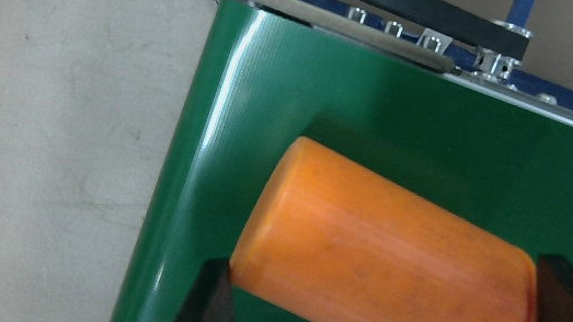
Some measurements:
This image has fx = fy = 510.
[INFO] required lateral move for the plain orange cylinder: left
